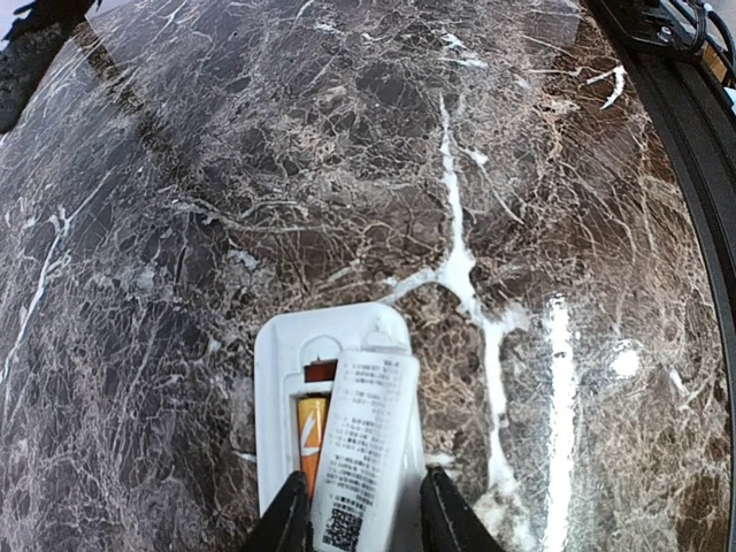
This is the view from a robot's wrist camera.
The position of the white remote control near <289, 358>, relative to the flat cover plate near <362, 450> in the camera's left/right, up/down and forward/back directions, is 2.2 cm left, 1.8 cm up and 2.4 cm forward.
As seen in the photo, from the orange battery near <312, 431> the gripper is off to the right.
